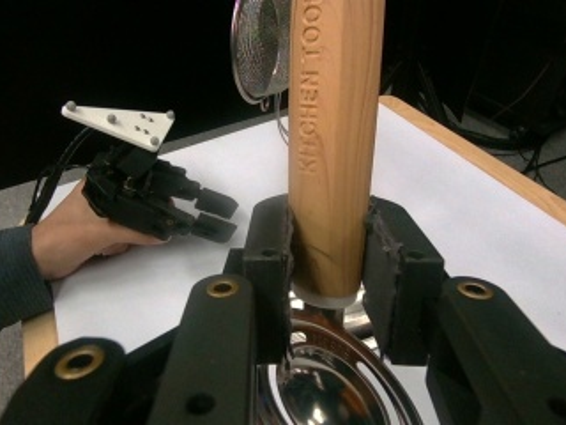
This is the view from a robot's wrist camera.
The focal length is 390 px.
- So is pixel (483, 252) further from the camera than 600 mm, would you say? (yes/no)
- no
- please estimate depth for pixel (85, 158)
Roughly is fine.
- around 1328 mm
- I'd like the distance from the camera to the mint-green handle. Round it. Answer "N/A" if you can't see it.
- N/A
